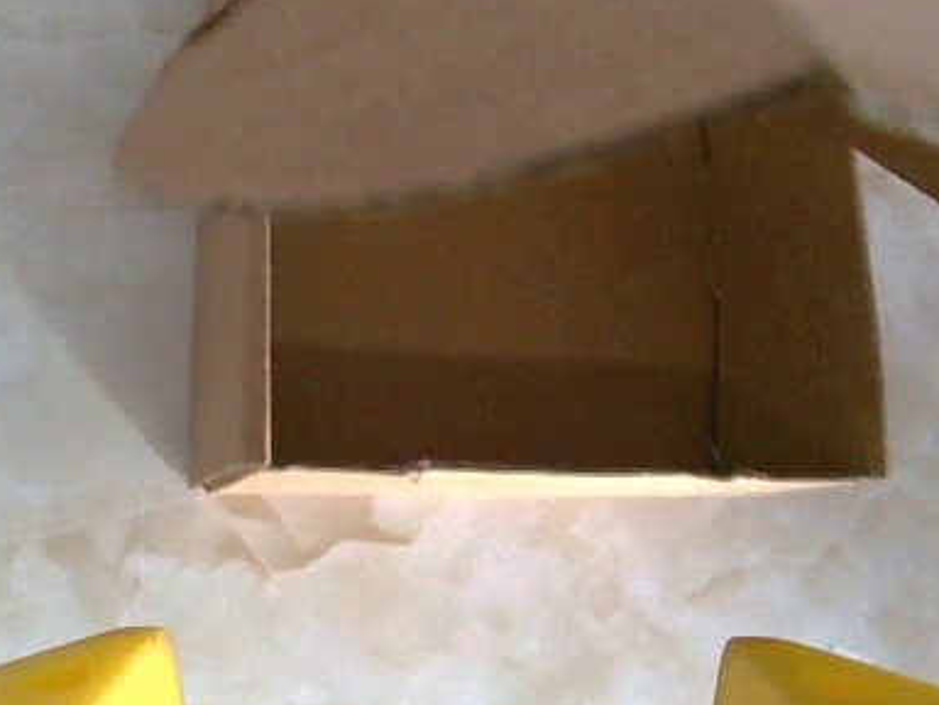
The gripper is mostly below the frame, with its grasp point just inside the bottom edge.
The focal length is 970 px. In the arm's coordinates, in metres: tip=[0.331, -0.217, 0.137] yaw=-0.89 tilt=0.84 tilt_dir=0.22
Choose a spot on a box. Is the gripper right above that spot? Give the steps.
Box: pixel (639, 280)
Going straight down, the gripper lands at: (183, 640)
Gap right in the image ≈ 0.116 m
Gap up in the image ≈ 0.095 m
Image right, in the arm's axes = (cos(yaw), sin(yaw)) = (cos(-0.89), sin(-0.89)) = (0.629, -0.777)
Image up, in the arm's axes = (-sin(yaw), cos(yaw)) = (0.777, 0.629)
Move = gap right × image right + gap up × image up = 0.116 × (0.629, -0.777) + 0.095 × (0.777, 0.629) = (0.147, -0.030) m
Goal = tip + move = (0.331, -0.217) + (0.147, -0.030) = (0.478, -0.247) m
Distance to move = √(0.147² + (-0.030)²) = 0.150 m
Lined up (within 0.02 m)? 0.150 ≥ 0.02, so no
